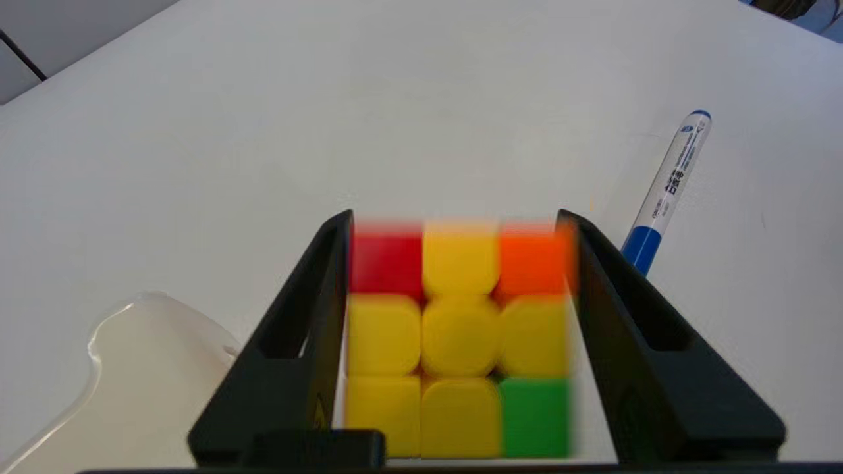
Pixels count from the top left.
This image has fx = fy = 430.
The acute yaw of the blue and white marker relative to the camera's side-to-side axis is 57°.
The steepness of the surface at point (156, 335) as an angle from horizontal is 0°.
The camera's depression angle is 62°.
